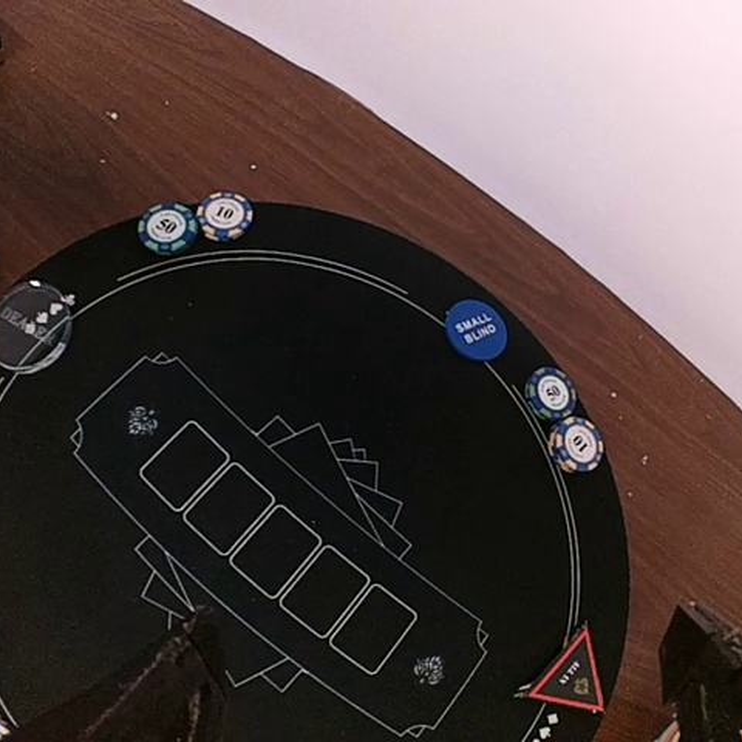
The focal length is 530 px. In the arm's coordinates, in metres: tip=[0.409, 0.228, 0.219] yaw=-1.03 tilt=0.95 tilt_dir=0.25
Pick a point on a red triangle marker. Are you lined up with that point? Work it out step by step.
Red triangle marker: at (568, 680)
Where the gripper would land if lowered vertically: (312, 627)
Offset right in the picture ≈ 0.160 m
Offset up in the picture ≈ -0.039 m
Picture right, in the arm's axes = (cos(yaw), sin(yaw)) = (cos(-1.03), sin(-1.03)) = (0.515, -0.857)
Picture up, in the arm's axes = (-sin(yaw), cos(yaw)) = (0.857, 0.515)
Move = offset right × picture right + offset up × picture up = 0.160 × (0.515, -0.857) + (-0.039) × (0.857, 0.515) = (0.049, -0.157) m
Goal = tip + move = (0.409, 0.228) + (0.049, -0.157) = (0.458, 0.071) m
Distance to move = √(0.049² + (-0.157)²) = 0.164 m
Lined up (within 0.02 m)? 0.164 ≥ 0.02, so no
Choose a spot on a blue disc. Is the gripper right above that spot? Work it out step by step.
Blue disc: at (475, 328)
Where the gripper would land if lowered vertically: (312, 627)
Offset right in the picture ≈ 0.100 m
Offset up in the picture ≈ 0.206 m
Picture right, in the arm's axes = (cos(yaw), sin(yaw)) = (cos(-1.03), sin(-1.03)) = (0.515, -0.857)
Picture up, in the arm's axes = (-sin(yaw), cos(yaw)) = (0.857, 0.515)
Move = offset right × picture right + offset up × picture up = 0.100 × (0.515, -0.857) + 0.206 × (0.857, 0.515) = (0.228, 0.020) m
Goal = tip + move = (0.409, 0.228) + (0.228, 0.020) = (0.637, 0.248) m
Distance to move = √(0.228² + 0.020²) = 0.229 m
Lined up (within 0.02 m)? 0.229 ≥ 0.02, so no
